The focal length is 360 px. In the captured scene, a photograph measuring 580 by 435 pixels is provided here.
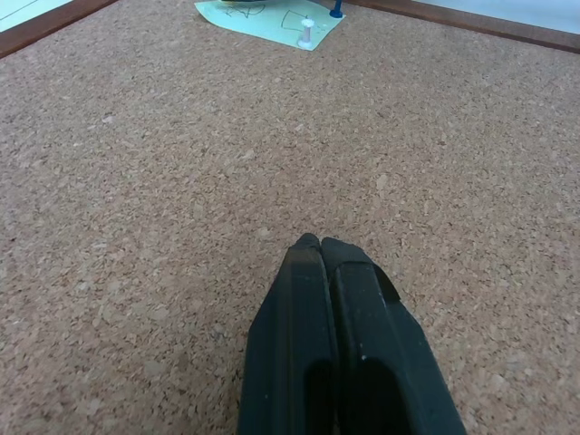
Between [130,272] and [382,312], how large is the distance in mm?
76

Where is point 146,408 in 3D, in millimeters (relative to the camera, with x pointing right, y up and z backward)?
(-34, -44, -83)

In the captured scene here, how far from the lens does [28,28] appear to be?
192 millimetres

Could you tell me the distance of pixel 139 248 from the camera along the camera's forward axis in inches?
4.33

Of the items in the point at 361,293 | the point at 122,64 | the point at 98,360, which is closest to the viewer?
the point at 361,293

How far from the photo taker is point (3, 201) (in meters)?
0.120

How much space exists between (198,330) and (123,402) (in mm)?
23

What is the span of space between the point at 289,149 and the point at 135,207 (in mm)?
60

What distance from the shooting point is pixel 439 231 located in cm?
11.8

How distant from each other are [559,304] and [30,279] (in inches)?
6.03

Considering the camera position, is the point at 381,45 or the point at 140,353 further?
the point at 381,45

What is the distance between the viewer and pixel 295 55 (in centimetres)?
18.6

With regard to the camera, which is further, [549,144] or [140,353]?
[549,144]

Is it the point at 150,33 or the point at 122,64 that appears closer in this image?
the point at 122,64

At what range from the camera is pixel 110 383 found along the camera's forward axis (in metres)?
0.086

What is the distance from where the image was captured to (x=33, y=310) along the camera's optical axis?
3.81 inches

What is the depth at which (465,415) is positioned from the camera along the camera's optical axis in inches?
3.30

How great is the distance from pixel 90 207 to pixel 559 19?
0.282m

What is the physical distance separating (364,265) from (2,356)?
0.093m

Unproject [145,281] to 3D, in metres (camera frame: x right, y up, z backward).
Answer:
(-0.042, -0.018, -0.103)

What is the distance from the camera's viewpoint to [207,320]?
9.7cm

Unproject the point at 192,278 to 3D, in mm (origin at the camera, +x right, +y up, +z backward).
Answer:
(-29, -17, -104)

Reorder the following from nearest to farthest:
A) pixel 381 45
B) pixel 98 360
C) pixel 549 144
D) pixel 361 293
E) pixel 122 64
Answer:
pixel 361 293 → pixel 98 360 → pixel 549 144 → pixel 122 64 → pixel 381 45
